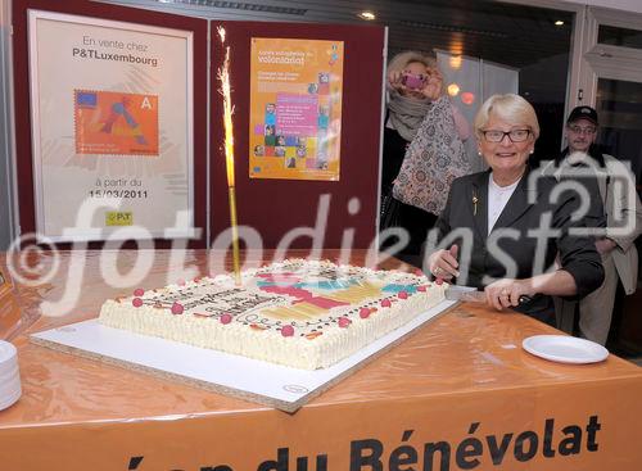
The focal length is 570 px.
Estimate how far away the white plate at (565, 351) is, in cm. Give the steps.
Endpoints: (521, 343), (609, 354)
Real span ≈ 20.7 cm
Apparent span = sqrt((609 - 521)^2 + (354 - 343)^2) = 89 px
Depth = focal length * real span / apparent span = 570 * 20.7 / 89 = 132.6 cm
